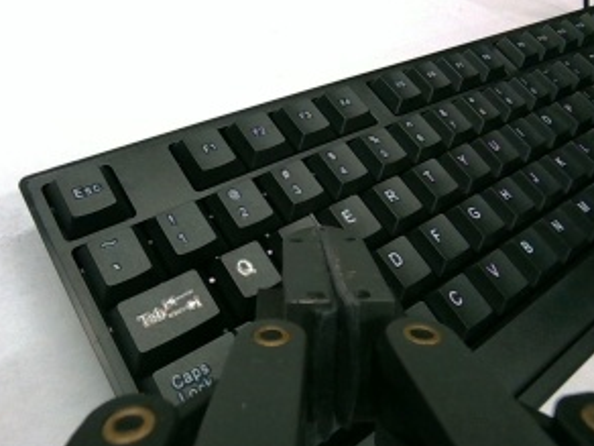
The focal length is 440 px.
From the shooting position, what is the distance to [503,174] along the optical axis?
0.17 metres

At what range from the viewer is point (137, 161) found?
0.434 ft

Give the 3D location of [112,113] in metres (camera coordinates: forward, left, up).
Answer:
(0.164, 0.069, 0.041)

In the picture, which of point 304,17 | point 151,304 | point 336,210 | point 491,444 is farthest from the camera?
point 304,17

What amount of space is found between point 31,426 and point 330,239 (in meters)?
0.09

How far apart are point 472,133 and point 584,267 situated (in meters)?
0.06

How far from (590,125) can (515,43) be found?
52 millimetres

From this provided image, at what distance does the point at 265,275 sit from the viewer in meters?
0.12

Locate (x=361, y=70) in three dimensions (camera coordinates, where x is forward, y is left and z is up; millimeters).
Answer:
(215, -31, 73)

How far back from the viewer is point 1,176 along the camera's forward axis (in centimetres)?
13.9

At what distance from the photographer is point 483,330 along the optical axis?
5.28 inches

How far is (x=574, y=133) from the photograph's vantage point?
0.20 meters

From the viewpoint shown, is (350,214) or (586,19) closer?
(350,214)

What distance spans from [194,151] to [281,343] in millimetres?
84

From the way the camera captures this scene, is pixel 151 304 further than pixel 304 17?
No

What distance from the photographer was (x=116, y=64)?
0.586 ft

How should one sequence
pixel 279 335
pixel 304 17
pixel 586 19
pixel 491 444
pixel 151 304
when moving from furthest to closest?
pixel 586 19
pixel 304 17
pixel 151 304
pixel 279 335
pixel 491 444

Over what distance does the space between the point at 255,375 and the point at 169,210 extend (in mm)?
74

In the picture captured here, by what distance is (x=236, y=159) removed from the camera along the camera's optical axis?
138 millimetres

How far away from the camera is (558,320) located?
13.9 centimetres

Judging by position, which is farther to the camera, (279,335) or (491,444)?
(279,335)

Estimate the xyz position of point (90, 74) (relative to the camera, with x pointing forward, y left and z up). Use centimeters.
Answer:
(17.2, 8.1, 5.9)

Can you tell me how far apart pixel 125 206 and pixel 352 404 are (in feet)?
0.27
